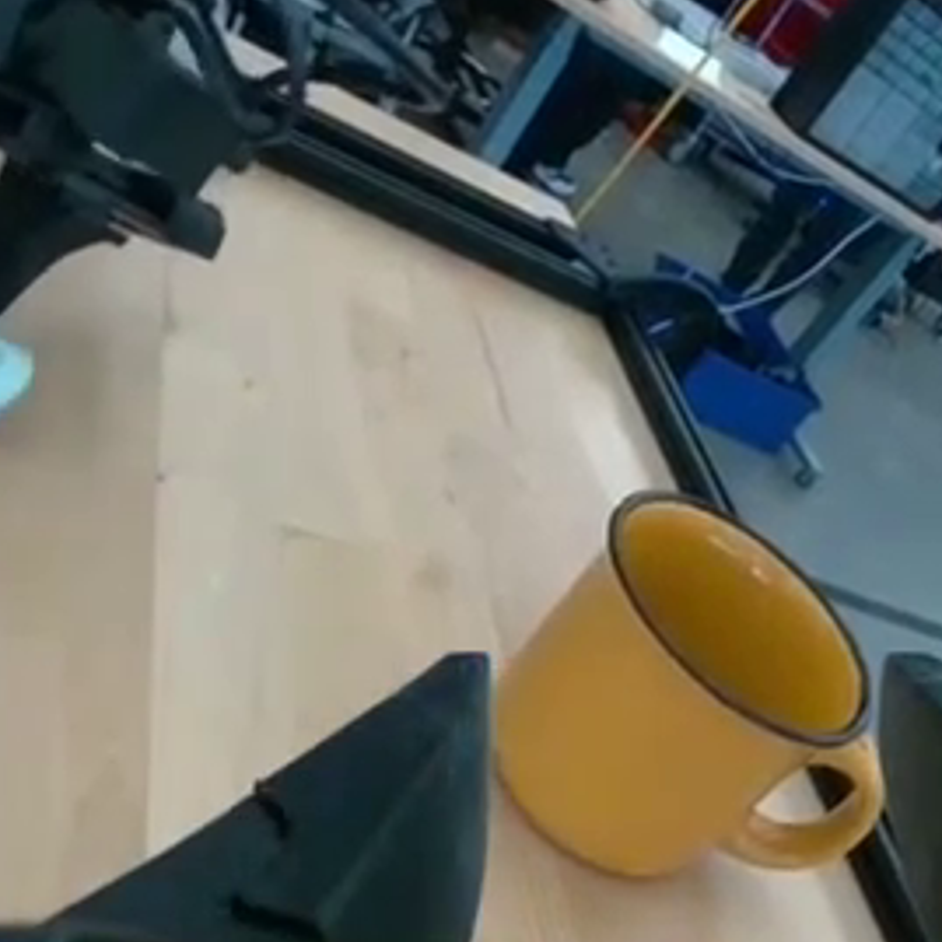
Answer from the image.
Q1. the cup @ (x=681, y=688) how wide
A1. Just about 138 millimetres.

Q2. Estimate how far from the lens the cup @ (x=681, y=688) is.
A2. The depth is 350 millimetres.

